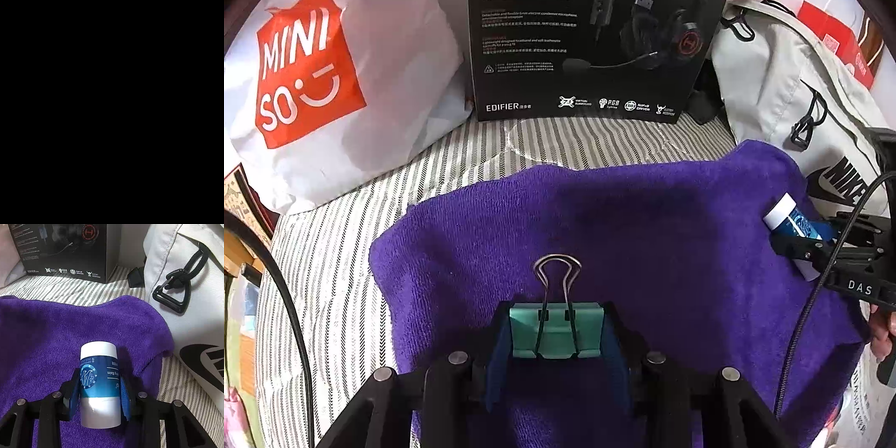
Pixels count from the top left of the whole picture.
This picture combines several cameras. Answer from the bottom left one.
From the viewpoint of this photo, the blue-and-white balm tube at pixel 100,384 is 8.8 cm away.
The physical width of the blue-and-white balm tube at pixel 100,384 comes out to 3.2 cm.
